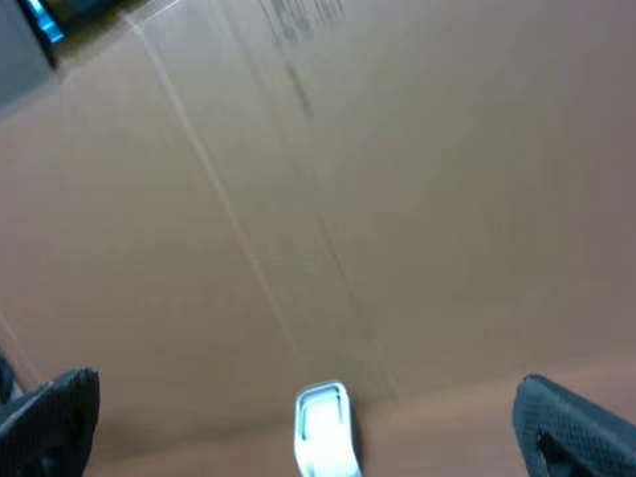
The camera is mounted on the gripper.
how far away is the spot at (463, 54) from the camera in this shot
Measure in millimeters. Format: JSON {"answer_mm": 577}
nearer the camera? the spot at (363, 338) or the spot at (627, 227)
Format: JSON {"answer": "spot at (627, 227)"}
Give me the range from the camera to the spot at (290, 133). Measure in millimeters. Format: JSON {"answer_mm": 663}
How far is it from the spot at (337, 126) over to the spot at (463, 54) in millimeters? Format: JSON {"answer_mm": 196}
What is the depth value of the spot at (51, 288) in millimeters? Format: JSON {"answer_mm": 876}
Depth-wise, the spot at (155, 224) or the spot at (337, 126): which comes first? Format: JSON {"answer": "spot at (337, 126)"}
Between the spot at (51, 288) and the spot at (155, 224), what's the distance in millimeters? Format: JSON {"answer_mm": 311}
